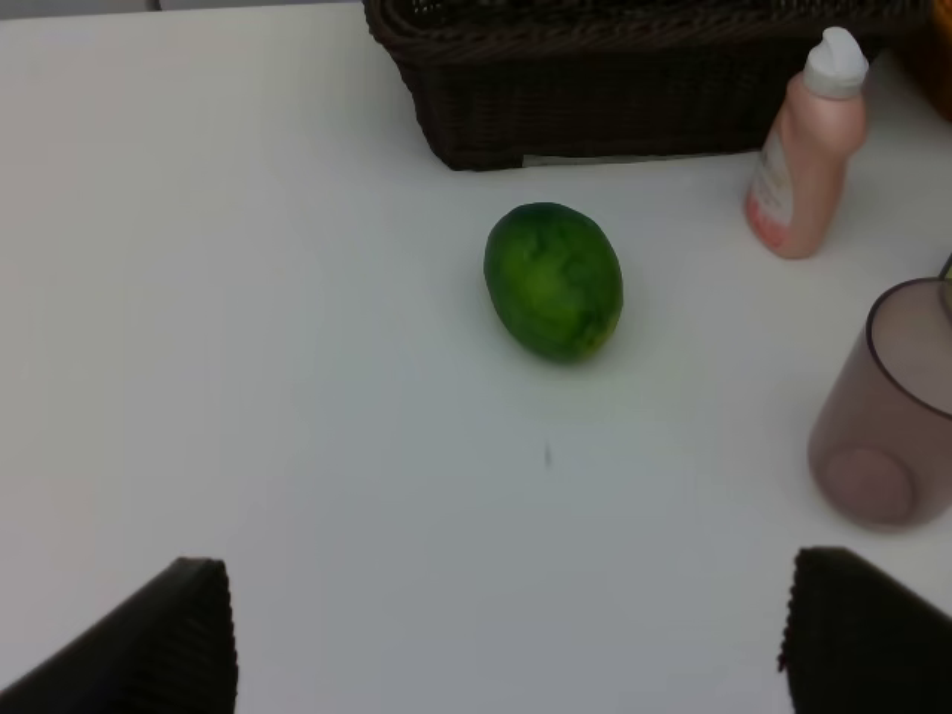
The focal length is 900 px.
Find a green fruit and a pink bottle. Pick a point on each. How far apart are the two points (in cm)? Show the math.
Green fruit: pixel (552, 283), depth ≈ 42.1 cm
Pink bottle: pixel (806, 158), depth ≈ 44.1 cm
Gap across the image ≈ 13.9 cm
Depth gap = 44.1 - 42.1 = 2.0 cm
Distance = sqrt(gap across the image^2 + depth gap^2) = sqrt(13.9^2 + 2.0^2) = 14.0 cm
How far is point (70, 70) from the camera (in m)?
0.59
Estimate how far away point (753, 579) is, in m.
0.39
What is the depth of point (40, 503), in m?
0.40
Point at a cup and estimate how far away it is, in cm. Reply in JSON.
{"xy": [890, 408], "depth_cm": 33.5}
